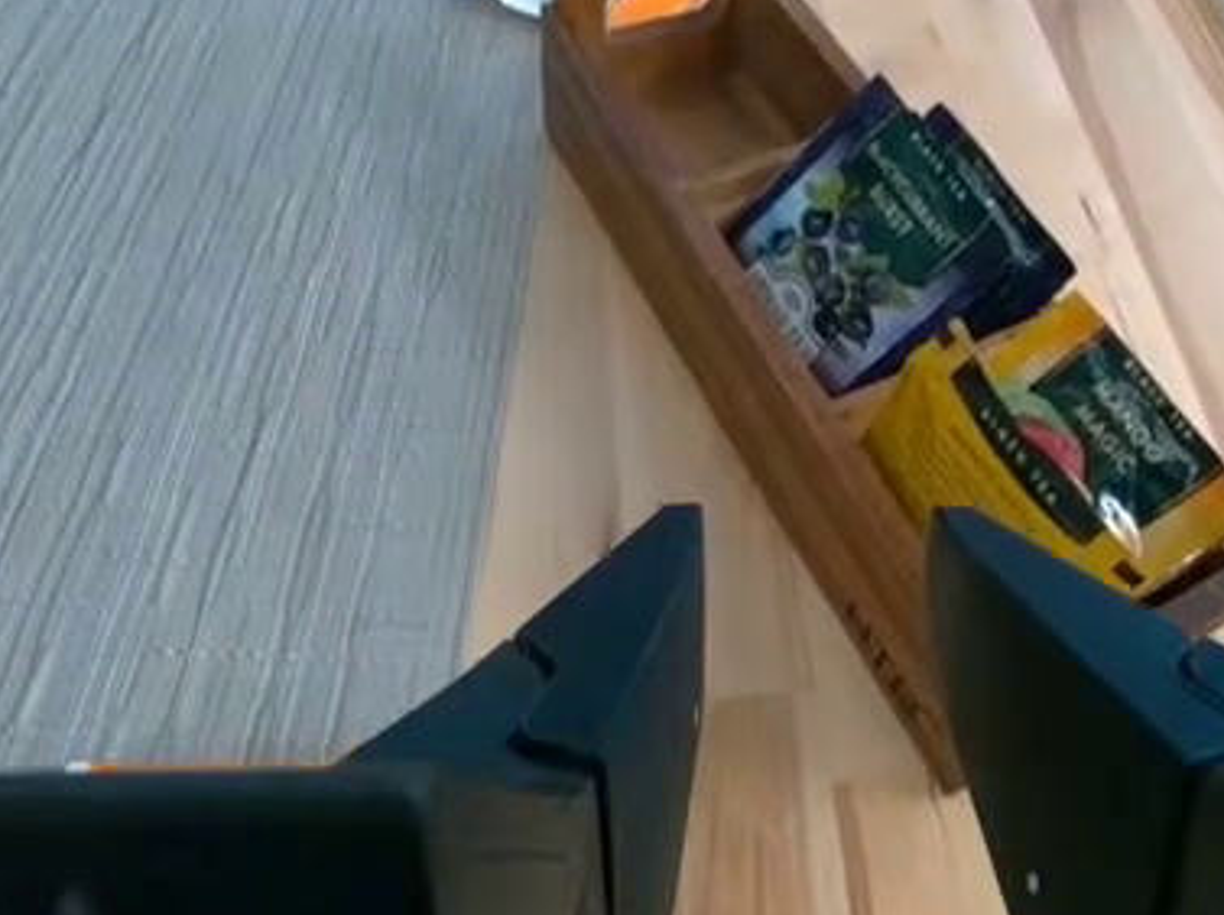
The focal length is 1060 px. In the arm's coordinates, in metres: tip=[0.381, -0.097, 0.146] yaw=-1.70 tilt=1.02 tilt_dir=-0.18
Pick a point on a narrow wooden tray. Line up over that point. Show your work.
Narrow wooden tray: at (689, 98)
Going straight down, the gripper lands at: (716, 877)
Error right in the image ≈ -0.015 m
Error up in the image ≈ 0.239 m
Image right, in the arm's axes = (cos(yaw), sin(yaw)) = (cos(-1.70), sin(-1.70)) = (-0.129, -0.992)
Image up, in the arm's axes = (-sin(yaw), cos(yaw)) = (0.992, -0.129)
Move = error right · image right + error up · image up = -0.015 · (-0.129, -0.992) + 0.239 · (0.992, -0.129) = (0.239, -0.016) m
Goal = tip + move = (0.381, -0.097) + (0.239, -0.016) = (0.620, -0.113) m
Distance to move = √(0.239² + (-0.016)²) = 0.240 m
Lined up to begin with (within 0.02 m)? 0.240 ≥ 0.02, so no
